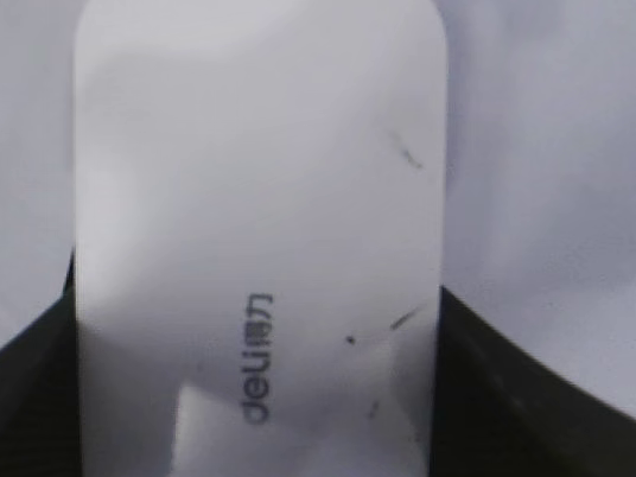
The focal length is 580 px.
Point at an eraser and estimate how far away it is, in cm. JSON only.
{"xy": [258, 240], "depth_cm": 9.6}
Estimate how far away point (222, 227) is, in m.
0.096
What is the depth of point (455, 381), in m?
0.092
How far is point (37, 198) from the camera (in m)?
0.144
